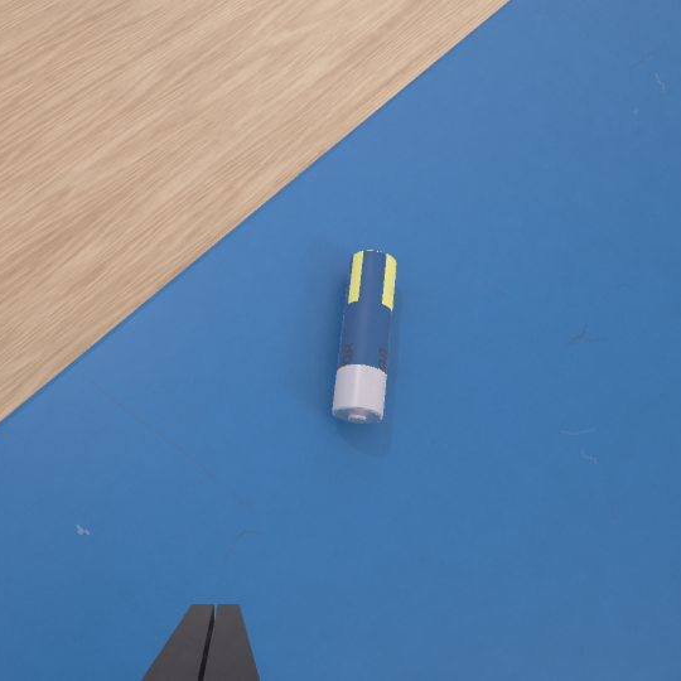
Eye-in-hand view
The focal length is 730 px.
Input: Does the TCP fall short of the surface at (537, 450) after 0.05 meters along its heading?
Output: yes
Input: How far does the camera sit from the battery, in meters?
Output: 0.205
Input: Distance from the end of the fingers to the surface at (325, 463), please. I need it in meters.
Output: 0.088
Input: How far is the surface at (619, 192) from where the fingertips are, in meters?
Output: 0.217
